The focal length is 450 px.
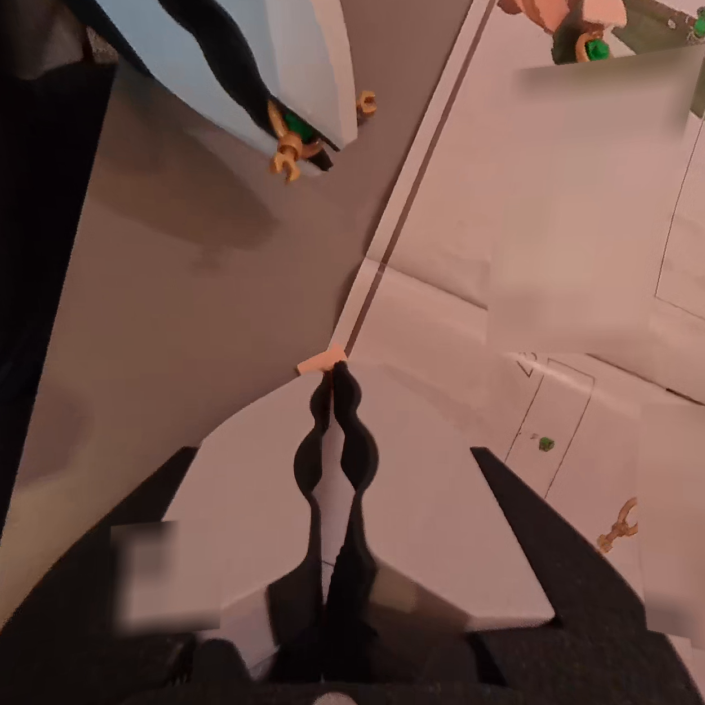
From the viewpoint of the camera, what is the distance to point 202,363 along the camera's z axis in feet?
0.479

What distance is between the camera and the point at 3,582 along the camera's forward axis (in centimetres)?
12.2

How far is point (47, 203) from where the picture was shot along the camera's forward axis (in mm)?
265

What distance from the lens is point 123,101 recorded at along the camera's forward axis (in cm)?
16.3

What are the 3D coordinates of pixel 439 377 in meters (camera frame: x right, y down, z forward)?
(0.028, 0.010, 0.150)

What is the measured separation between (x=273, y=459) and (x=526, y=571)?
5.0 centimetres

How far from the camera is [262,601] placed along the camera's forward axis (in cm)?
6.1

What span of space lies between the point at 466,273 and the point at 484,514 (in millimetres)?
103

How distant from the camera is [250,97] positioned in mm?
130

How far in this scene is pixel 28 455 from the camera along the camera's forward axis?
13.2cm

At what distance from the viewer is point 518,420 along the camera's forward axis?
0.150 m

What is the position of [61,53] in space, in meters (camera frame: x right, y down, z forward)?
(-0.194, -0.195, 0.324)

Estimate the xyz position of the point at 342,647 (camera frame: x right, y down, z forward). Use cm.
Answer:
(-0.3, 9.2, 13.0)

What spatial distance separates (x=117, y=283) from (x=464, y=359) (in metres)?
0.116

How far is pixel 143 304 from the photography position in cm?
14.8
